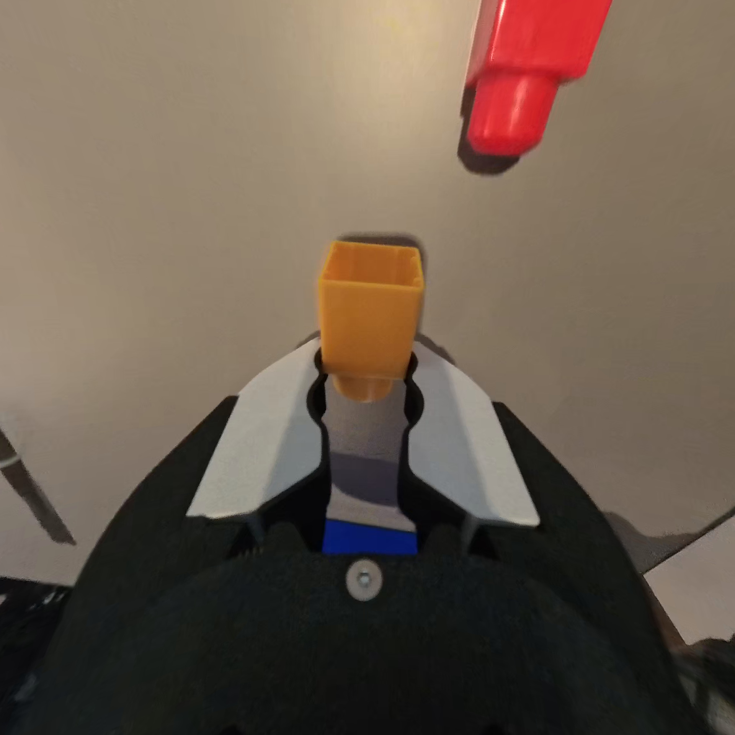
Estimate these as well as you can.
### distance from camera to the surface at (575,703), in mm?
around 38 mm

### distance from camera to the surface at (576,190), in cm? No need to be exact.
around 14 cm

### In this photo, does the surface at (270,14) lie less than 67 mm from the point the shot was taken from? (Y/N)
N

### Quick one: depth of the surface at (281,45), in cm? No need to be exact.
around 12 cm

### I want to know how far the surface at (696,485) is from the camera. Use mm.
around 234 mm

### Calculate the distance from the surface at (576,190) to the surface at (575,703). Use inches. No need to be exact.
around 7 in

